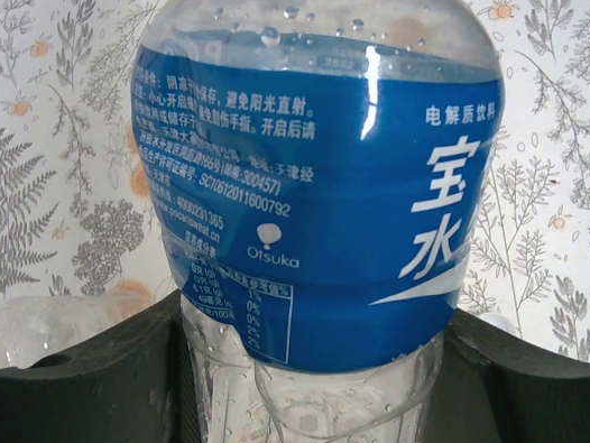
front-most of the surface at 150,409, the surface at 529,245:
the surface at 150,409
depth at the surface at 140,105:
6.7cm
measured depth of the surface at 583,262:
31.0cm
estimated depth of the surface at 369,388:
7.9cm
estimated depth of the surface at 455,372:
8.2cm
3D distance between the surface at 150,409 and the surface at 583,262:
32.6cm
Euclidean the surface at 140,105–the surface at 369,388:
6.1cm
